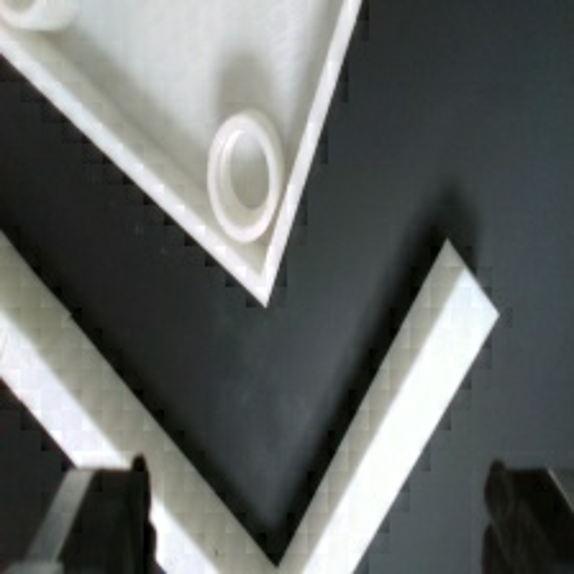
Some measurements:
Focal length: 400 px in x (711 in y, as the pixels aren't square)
Is the spot at pixel column 477, row 424 located more distant from the camera compared to the spot at pixel column 485, row 88?
yes

Please tell me the depth of the spot at pixel column 380, row 234 as seen from the camera. Write numbers in words.
two hundred eleven millimetres

For this image, determine the depth of the spot at pixel column 16, row 85. Write numbers in words.
two hundred sixteen millimetres

